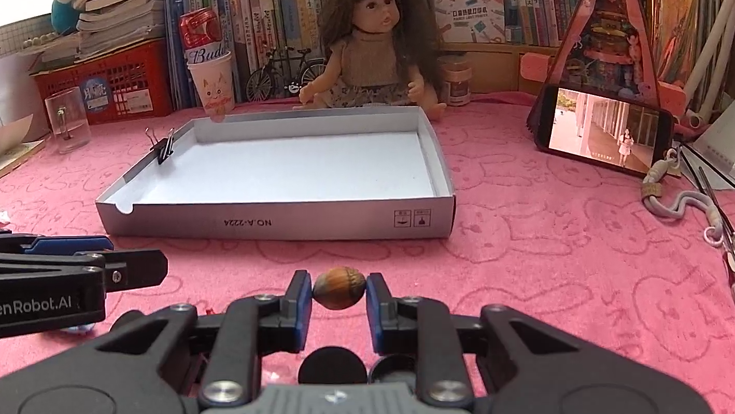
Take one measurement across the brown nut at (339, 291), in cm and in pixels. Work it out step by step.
Real size ~ 1.7 cm
Edge pixels: (339, 266), (339, 310)
Apparent size = 310 - 266 = 44 px
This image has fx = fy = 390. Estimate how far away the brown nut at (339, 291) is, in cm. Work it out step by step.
Distance from the camera = focal length * real size / apparent size = 390 * 1.7 / 44 = 15.1 cm
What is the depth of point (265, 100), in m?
0.669
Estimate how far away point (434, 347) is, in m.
0.072
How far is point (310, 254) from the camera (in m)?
0.278
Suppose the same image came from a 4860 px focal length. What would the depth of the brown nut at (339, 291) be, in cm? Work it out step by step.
Distance from the camera = focal length * real size / apparent size = 4860 * 1.7 / 44 = 187.8 cm
